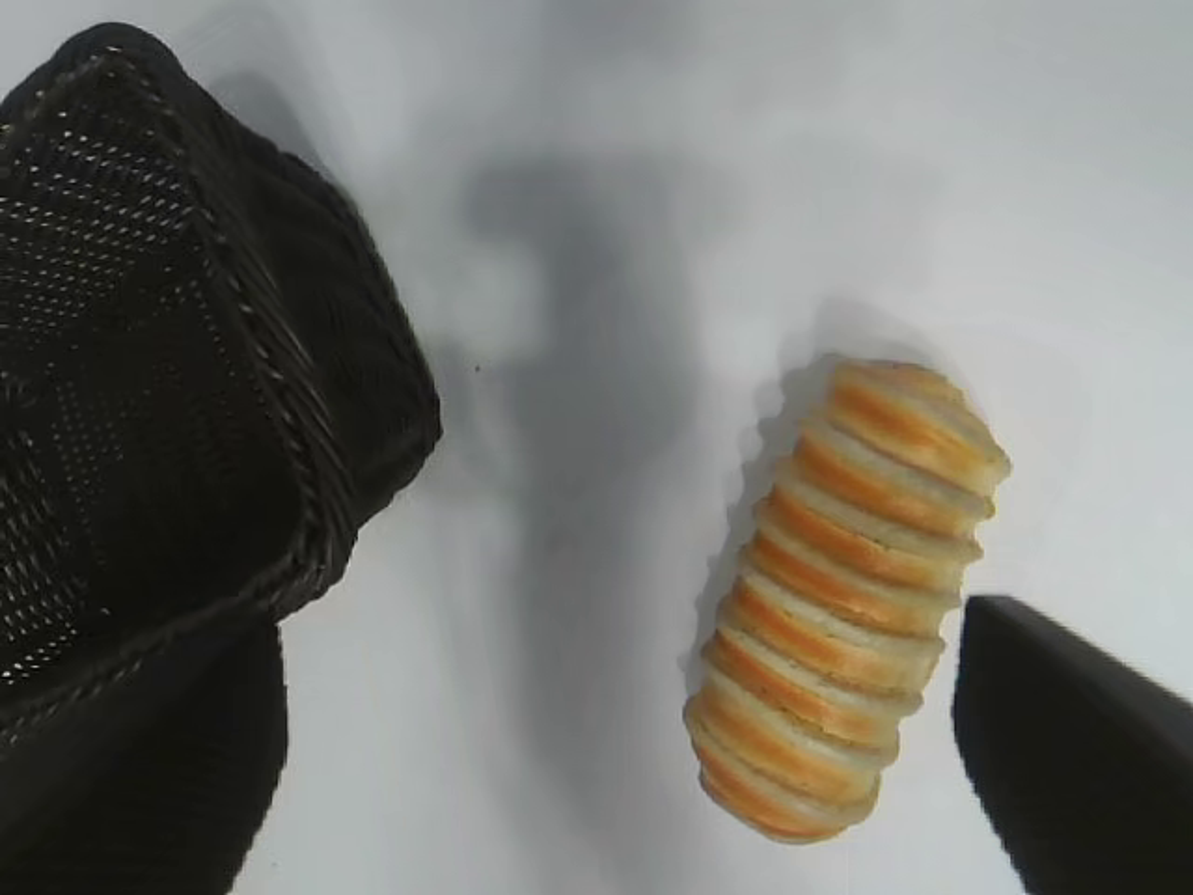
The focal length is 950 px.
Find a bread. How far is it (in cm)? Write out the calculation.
Location: (849, 595)
Endpoints: (750, 825), (932, 372)
Size in the image = √((932 − 750)² + (825 − 372)²) = 488 px
True size ≈ 13.8 cm
Depth = focal length × true size ÷ size in the image = 950 × 13.8 ÷ 488 = 26.9 cm
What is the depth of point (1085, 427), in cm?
27.1
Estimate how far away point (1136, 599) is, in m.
0.266
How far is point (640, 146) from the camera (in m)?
0.327
